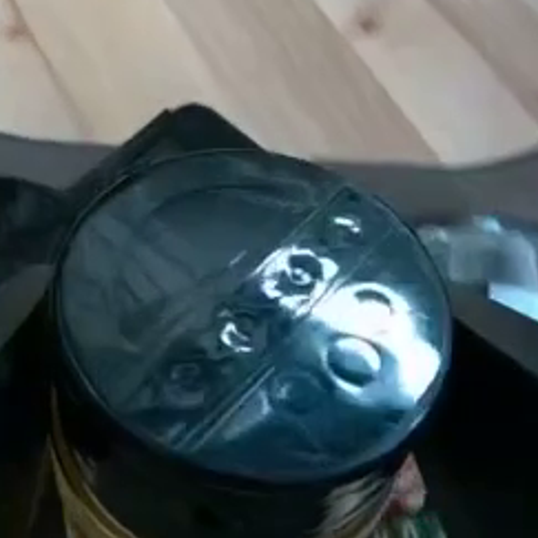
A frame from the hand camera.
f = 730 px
gripper aperture needed for the lid at (x=253, y=306)? In m, please.
Measured across, the lid at (x=253, y=306) comes to 0.043 m.
